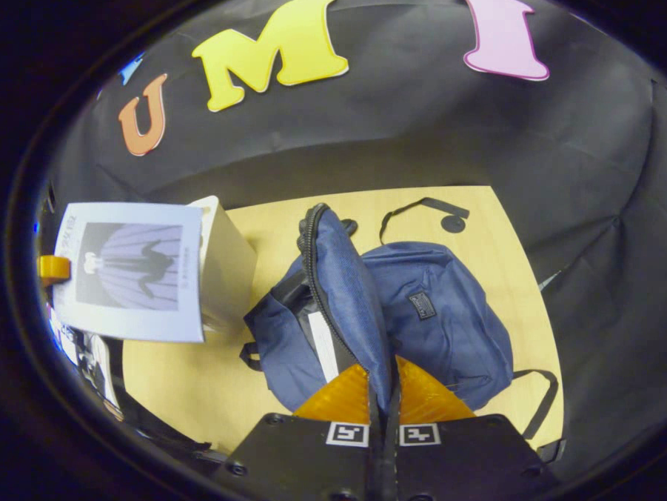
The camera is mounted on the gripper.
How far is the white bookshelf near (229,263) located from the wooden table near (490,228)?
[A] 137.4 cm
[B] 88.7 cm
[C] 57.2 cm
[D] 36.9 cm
C
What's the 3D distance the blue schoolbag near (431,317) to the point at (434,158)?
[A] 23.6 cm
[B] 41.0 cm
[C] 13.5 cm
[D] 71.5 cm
B
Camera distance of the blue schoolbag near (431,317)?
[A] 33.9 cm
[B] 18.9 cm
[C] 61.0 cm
A
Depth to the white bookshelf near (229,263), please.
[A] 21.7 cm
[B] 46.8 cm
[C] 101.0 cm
B
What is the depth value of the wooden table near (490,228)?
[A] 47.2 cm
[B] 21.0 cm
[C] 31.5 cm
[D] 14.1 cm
A
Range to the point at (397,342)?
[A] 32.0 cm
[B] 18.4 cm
A
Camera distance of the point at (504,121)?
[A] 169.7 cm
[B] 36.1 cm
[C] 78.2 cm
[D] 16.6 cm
B
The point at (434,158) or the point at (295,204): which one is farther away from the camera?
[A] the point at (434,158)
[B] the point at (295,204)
B
